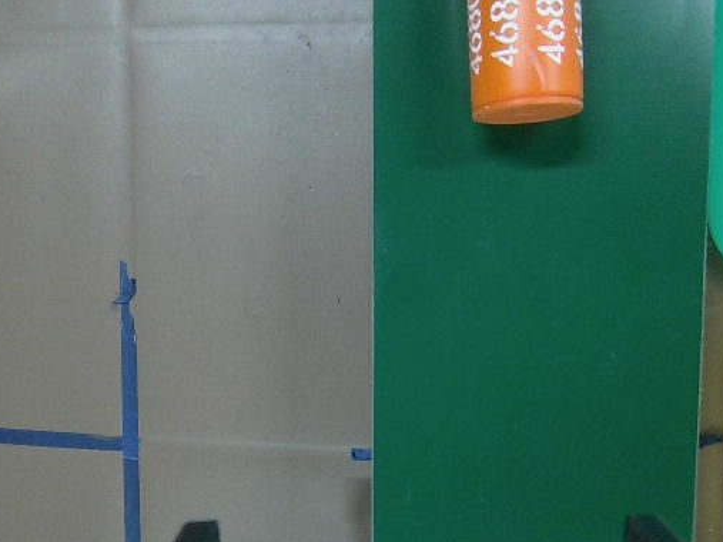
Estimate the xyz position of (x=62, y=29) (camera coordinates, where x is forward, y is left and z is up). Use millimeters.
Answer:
(398, 178, 143)

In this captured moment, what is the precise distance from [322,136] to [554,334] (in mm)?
172

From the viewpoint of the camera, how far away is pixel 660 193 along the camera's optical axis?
0.289 meters

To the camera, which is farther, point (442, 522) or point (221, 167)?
point (221, 167)

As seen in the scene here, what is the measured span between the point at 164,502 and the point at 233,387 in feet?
0.284

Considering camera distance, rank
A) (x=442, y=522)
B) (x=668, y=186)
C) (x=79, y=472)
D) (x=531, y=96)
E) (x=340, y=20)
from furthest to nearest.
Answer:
(x=79, y=472) → (x=340, y=20) → (x=442, y=522) → (x=668, y=186) → (x=531, y=96)

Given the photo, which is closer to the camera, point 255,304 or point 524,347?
point 524,347

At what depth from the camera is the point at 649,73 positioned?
287 millimetres

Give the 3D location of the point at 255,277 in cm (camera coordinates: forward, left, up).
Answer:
(38.9, 6.2, -0.4)

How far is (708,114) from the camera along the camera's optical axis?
11.18 inches

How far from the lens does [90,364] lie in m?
0.407

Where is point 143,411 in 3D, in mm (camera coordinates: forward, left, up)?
(403, 133, -86)

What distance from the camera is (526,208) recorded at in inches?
11.66

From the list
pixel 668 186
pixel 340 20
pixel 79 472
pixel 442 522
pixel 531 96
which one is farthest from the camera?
pixel 79 472

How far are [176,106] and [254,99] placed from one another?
4.7 centimetres

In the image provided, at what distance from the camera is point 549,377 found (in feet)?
0.980

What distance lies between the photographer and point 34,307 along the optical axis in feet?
1.344

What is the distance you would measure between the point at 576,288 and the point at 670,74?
0.101 meters

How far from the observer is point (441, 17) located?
0.296m

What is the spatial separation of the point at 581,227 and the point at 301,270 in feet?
0.532

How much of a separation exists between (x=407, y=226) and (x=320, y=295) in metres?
0.099

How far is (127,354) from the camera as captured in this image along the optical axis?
0.403 metres

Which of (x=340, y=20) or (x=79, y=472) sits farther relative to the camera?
(x=79, y=472)
